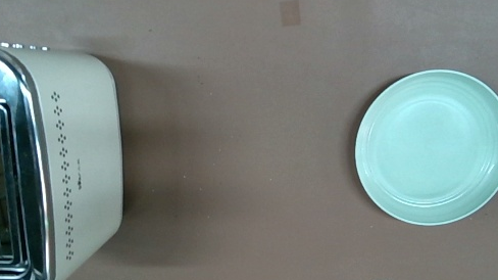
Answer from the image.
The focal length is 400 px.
Query: Which way, left or right, should you tell someone standing behind the camera and facing the same way to turn so the toaster is straight ahead?
Result: left
Query: Turning the picture 90 degrees anticlockwise into portrait, which half would hold the toaster, the top or bottom?
Result: bottom
